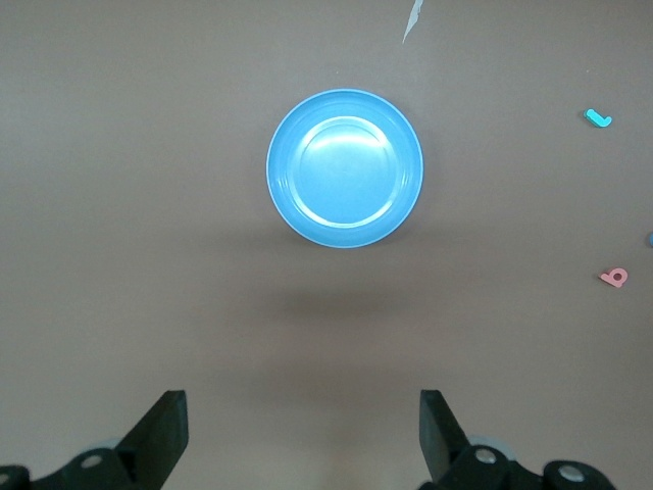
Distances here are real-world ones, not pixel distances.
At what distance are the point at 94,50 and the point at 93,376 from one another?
0.463 metres

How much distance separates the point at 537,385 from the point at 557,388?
0.101ft

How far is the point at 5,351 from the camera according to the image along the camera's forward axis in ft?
1.961

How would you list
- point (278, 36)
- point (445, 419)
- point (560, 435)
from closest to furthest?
point (445, 419) < point (278, 36) < point (560, 435)

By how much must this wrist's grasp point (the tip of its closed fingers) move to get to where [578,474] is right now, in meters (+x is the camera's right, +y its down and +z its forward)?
(0.069, -0.009, -0.071)

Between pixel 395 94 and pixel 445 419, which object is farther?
pixel 395 94

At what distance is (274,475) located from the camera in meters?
0.626

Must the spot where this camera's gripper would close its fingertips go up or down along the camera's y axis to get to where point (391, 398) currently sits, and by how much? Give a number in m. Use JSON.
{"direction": "down", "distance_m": 0.160}

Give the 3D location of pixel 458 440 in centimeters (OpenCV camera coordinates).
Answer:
(3.8, 5.6, 11.5)

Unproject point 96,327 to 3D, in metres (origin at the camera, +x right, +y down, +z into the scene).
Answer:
(-0.347, 0.116, 0.583)

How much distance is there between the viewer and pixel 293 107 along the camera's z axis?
0.510m

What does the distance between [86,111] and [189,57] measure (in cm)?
15.7

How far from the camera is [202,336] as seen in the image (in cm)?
57.8

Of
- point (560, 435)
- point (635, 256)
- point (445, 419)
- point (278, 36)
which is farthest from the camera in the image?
point (560, 435)

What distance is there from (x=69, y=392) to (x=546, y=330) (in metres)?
0.722

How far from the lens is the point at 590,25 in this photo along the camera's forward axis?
471 mm

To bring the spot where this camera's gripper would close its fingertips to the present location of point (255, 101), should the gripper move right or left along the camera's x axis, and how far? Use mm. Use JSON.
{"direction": "left", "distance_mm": 85}

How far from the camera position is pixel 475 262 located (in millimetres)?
540

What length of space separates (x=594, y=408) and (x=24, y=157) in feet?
2.905

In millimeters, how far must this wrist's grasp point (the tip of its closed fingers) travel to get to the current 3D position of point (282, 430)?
497

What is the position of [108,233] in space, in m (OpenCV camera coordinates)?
(-0.310, -0.023, 0.551)

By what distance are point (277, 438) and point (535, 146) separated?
559 millimetres

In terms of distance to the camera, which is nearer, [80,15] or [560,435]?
[80,15]

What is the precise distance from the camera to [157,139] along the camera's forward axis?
52.1cm

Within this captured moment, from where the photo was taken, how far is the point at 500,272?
54.2cm

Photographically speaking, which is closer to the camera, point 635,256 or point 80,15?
point 80,15

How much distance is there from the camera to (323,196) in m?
0.523
